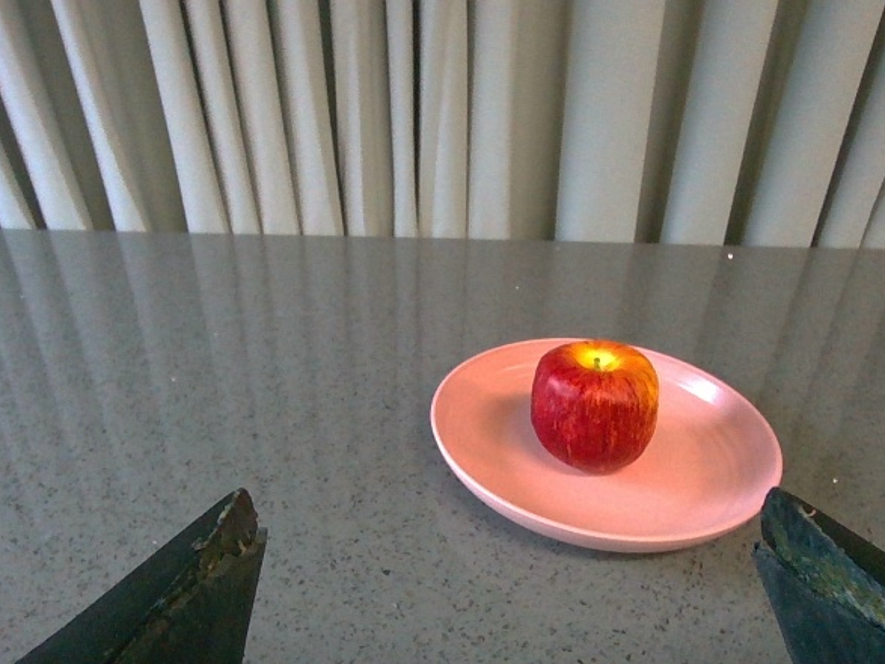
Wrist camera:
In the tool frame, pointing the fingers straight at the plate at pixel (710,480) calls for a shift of 14 centimetres to the right and 15 centimetres down.
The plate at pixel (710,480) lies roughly 27 centimetres from the fingertips.
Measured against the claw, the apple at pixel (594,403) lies right.
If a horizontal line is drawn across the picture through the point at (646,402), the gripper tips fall below it.
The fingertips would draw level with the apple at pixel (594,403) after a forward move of 18 centimetres.
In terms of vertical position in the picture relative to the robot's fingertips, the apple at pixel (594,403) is further up.
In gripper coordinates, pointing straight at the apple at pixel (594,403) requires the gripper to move down.
